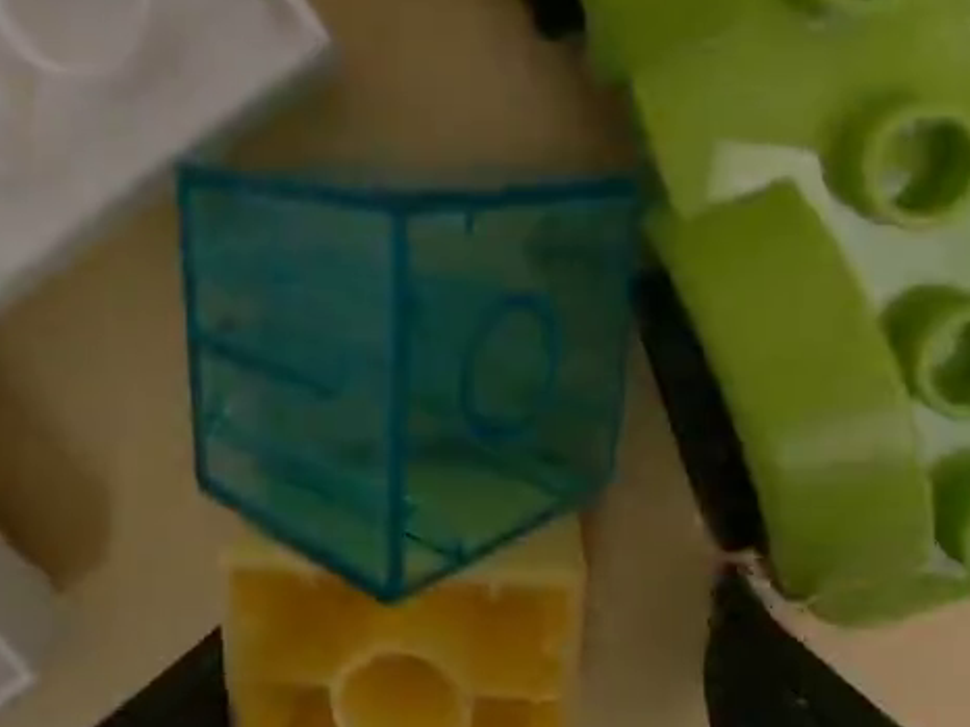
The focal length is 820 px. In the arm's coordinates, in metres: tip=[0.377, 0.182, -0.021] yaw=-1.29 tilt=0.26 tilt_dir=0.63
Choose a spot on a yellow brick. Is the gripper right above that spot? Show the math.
Yellow brick: at (404, 715)
Going straight down, the gripper lands at: (492, 644)
Offset right in the picture: about -0.007 m
Offset up in the picture: about 0.006 m (measured in the arm's xy plane; from this camera angle, the point appears below the landing spot)
Picture right, in the arm's axes = (cos(yaw), sin(yaw)) = (cos(-1.29), sin(-1.29)) = (0.277, -0.961)
Picture up, in the arm's axes = (-sin(yaw), cos(yaw)) = (0.961, 0.277)
Move = offset right * picture right + offset up * picture up = -0.007 * (0.277, -0.961) + 0.006 * (0.961, 0.277) = (0.004, 0.008) m
New position = tip + move = (0.377, 0.182) + (0.004, 0.008) = (0.381, 0.190) m
Length of the move = sqrt(0.004^2 + 0.008^2) = 0.009 m
Lined up (within 0.02 m)? 0.009 < 0.02, so yes
